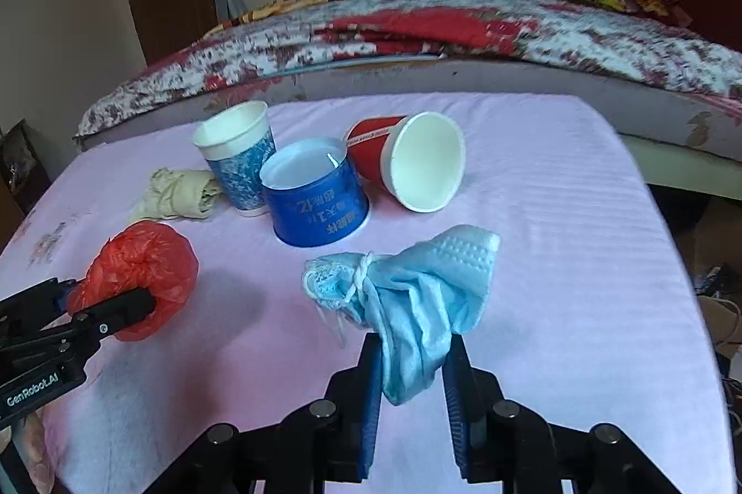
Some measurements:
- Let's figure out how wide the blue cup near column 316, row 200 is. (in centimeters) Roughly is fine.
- 7 centimeters
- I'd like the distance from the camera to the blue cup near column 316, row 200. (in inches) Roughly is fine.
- 8 inches
